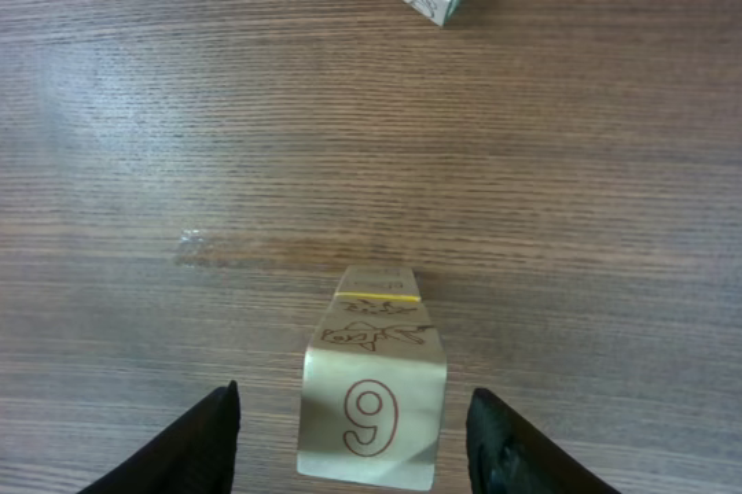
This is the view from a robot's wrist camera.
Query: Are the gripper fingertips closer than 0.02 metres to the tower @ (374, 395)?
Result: yes
